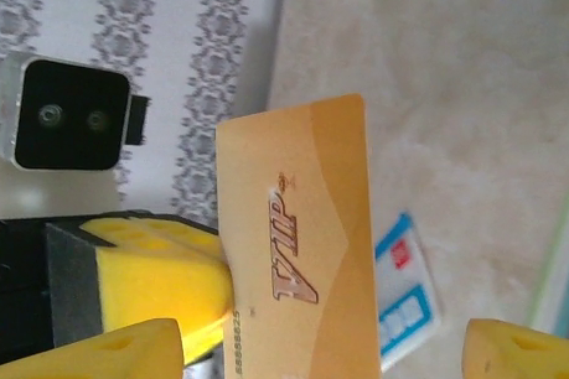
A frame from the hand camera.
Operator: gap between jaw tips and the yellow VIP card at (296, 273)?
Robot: 3.3 centimetres
